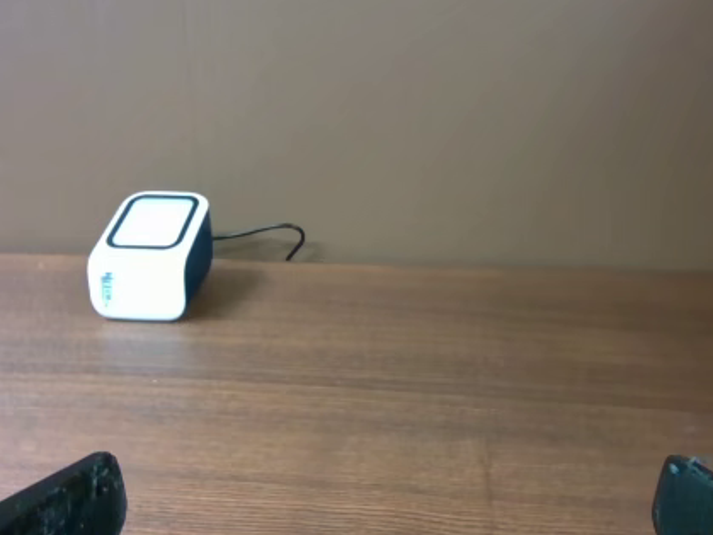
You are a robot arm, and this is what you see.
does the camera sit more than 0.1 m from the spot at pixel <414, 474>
Yes.
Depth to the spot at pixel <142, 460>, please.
The depth is 0.356 m.
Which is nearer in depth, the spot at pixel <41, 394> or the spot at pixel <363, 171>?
The spot at pixel <41, 394>, I think.
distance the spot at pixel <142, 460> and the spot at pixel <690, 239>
Just about 0.596 m.
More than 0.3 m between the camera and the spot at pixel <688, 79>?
Yes.
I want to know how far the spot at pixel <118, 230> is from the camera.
Close to 0.533 m.
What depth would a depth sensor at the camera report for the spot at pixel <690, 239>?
About 0.607 m.
